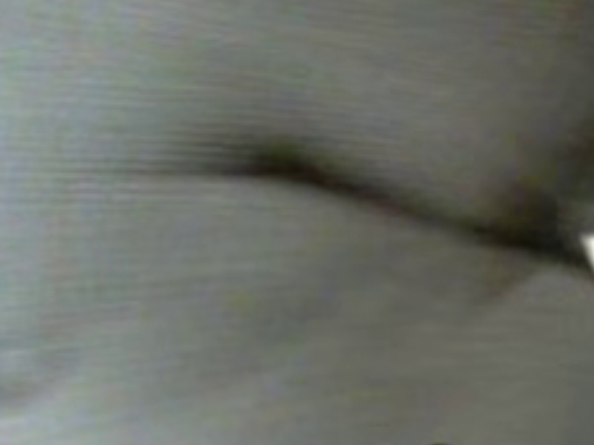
Of the spot at (x=545, y=116) and the spot at (x=14, y=310), the lower depth value goes to the spot at (x=545, y=116).
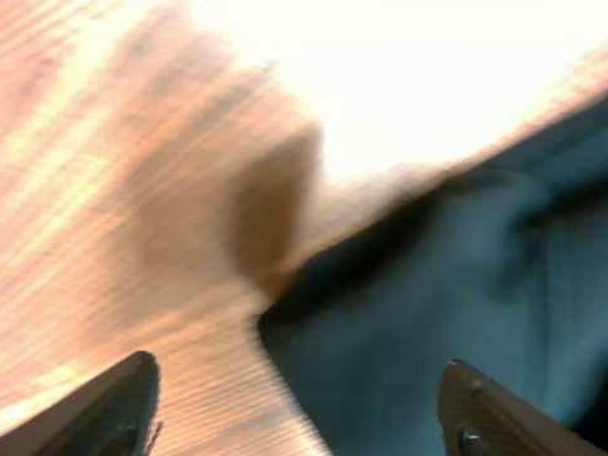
Of the spot at (x=484, y=150) and the spot at (x=224, y=369), the lower depth value goes to the spot at (x=484, y=150).
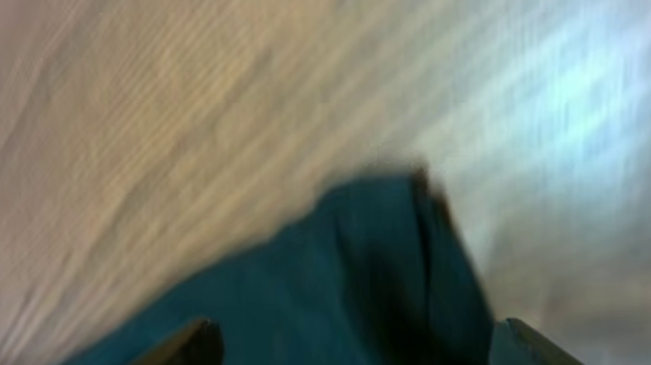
Of the spot at (x=14, y=0) and the spot at (x=338, y=237), the lower depth value goes to the spot at (x=338, y=237).
